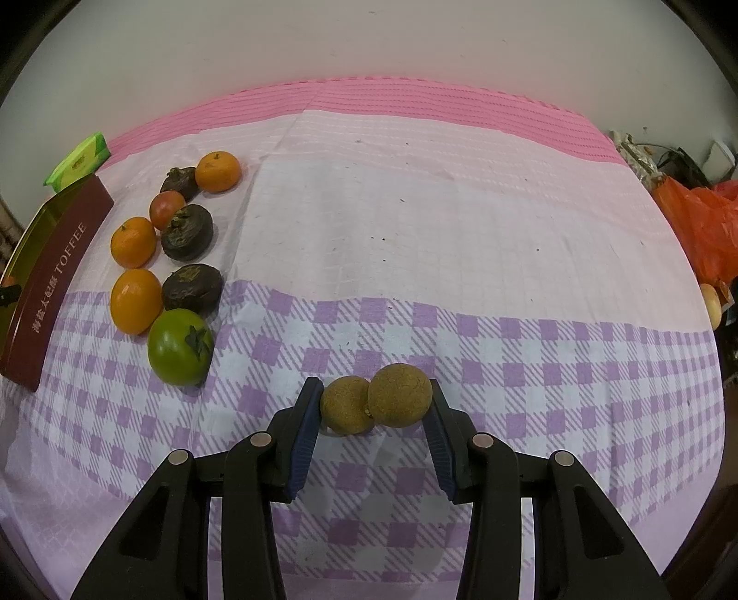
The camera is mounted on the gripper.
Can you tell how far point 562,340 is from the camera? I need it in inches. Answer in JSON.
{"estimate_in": 5.4}

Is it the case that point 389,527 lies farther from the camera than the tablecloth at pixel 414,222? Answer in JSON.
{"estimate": false}

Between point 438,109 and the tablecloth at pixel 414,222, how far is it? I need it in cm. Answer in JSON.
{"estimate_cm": 21.9}

